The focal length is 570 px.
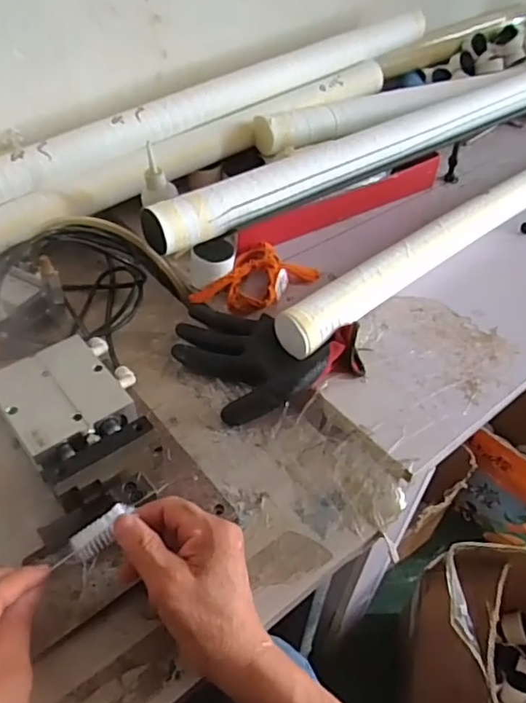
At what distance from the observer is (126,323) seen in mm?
631

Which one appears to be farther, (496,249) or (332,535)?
(496,249)

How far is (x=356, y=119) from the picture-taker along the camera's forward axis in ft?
2.661

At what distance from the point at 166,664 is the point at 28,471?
20.5cm

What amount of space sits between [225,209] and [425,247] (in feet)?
0.813

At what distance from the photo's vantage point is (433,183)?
87.4 centimetres

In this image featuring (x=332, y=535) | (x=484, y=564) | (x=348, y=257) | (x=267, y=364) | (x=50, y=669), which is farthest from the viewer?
(x=484, y=564)

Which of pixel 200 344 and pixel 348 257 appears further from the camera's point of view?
pixel 348 257

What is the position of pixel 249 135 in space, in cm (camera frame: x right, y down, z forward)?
(-1.8, -29.6, 78.4)

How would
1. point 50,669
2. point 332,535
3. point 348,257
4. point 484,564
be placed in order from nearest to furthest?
point 50,669
point 332,535
point 348,257
point 484,564

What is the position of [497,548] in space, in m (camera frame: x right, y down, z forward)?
(0.352, 0.295, 0.851)

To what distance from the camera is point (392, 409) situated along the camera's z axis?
554 millimetres

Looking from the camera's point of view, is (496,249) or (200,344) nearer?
(200,344)

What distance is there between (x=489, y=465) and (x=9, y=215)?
3.148 feet

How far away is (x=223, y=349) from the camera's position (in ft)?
1.963

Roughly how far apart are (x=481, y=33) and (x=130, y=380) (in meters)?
1.017

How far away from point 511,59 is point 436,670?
3.547 feet

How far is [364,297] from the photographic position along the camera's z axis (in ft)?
2.016

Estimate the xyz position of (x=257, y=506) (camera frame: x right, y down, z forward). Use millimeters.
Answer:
(-5, 136, 498)

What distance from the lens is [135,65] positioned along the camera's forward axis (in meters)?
0.768

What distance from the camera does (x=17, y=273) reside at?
602mm

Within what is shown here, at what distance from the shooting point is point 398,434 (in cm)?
53.3

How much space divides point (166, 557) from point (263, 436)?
0.191 metres
